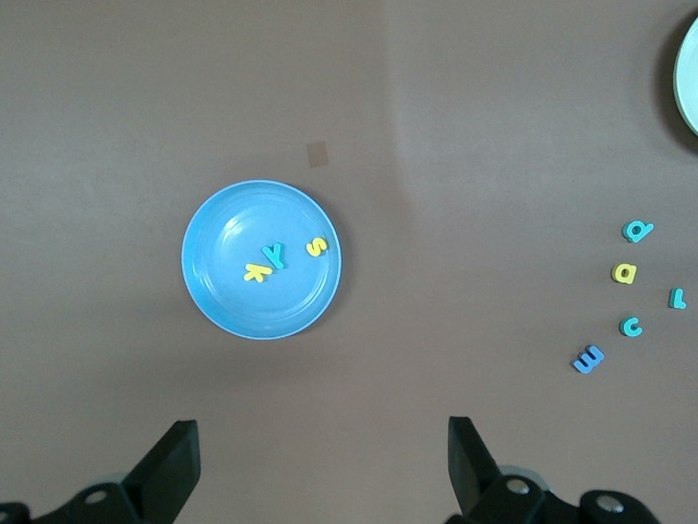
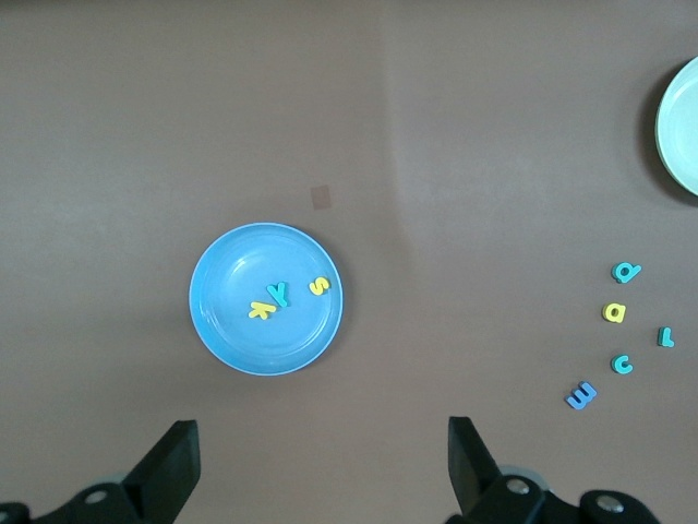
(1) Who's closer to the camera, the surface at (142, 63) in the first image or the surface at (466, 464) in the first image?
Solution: The surface at (466, 464) in the first image
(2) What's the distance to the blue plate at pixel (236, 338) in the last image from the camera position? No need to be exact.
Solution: 56 cm
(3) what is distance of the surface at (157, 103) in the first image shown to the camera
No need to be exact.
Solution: 53 cm
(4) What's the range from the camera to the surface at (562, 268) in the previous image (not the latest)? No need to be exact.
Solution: 54 cm
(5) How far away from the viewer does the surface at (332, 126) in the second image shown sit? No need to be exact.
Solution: 55 cm
